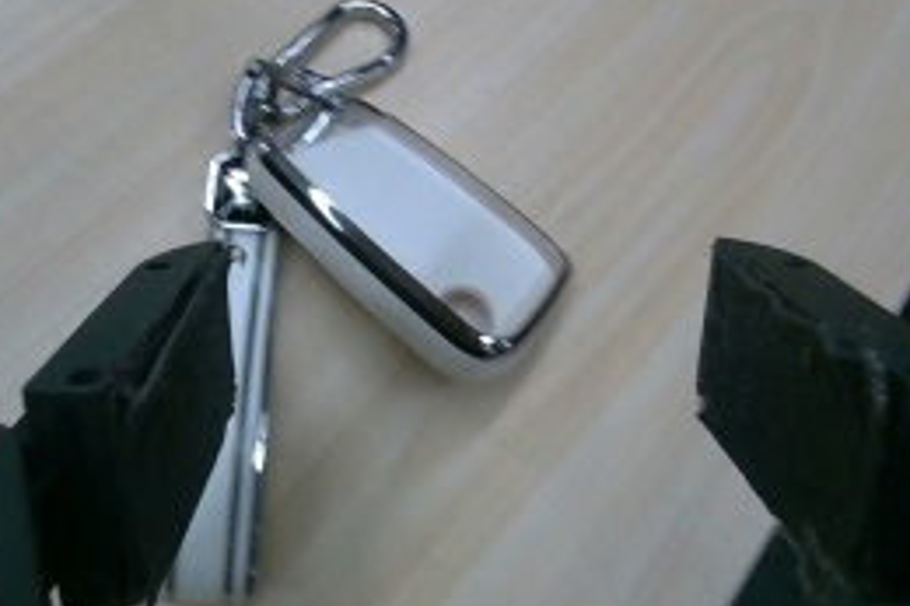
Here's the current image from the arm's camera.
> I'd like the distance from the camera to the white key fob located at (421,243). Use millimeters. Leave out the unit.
154
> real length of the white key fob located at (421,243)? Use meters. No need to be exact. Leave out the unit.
0.07
